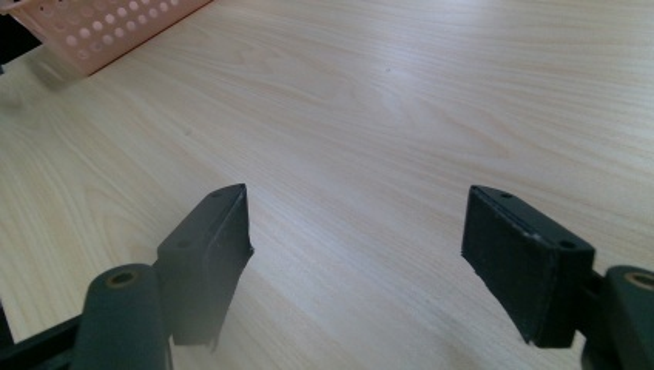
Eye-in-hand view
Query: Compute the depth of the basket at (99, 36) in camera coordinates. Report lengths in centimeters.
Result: roughly 36.2 centimeters
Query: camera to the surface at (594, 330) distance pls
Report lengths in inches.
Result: roughly 2.5 inches
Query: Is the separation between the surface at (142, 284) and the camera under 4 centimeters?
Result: nope
